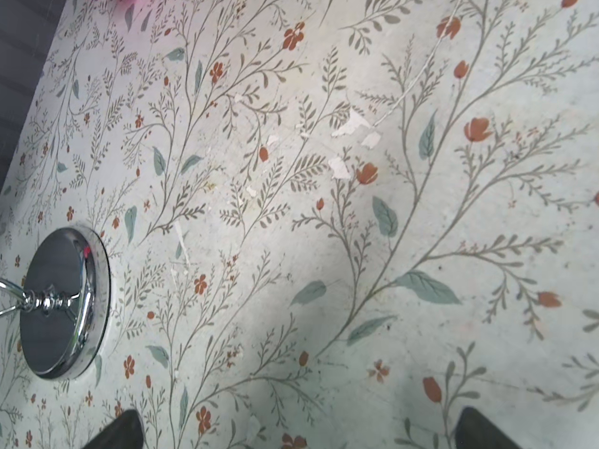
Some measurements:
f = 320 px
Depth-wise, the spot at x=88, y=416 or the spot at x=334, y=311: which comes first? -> the spot at x=334, y=311
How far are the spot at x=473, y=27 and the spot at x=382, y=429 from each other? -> 0.20 m
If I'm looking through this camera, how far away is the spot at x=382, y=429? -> 0.16 m
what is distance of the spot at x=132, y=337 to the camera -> 0.27 m
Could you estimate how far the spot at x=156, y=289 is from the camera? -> 0.27 m
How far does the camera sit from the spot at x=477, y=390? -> 0.14 m
